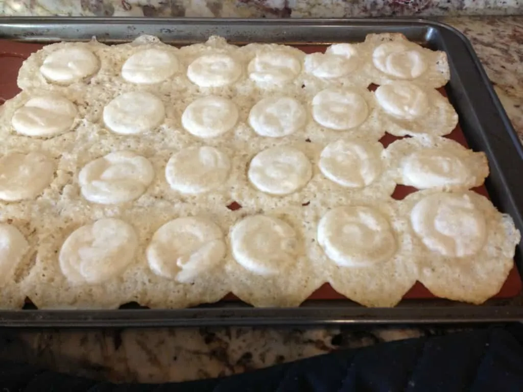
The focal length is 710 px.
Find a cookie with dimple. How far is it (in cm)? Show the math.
Pixel: (459, 243)
Edge pixels: (413, 193), (500, 288)
Size in pixels = sqrt((500 - 413)^2 + (288 - 193)^2) = 129 px
Physical size: about 6.8 cm
Distance from the camera = focal length * physical size / size in pixels = 710 * 6.8 / 129 = 37.4 cm
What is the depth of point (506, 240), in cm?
37.3
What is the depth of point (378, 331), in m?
0.345
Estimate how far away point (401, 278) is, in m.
0.361
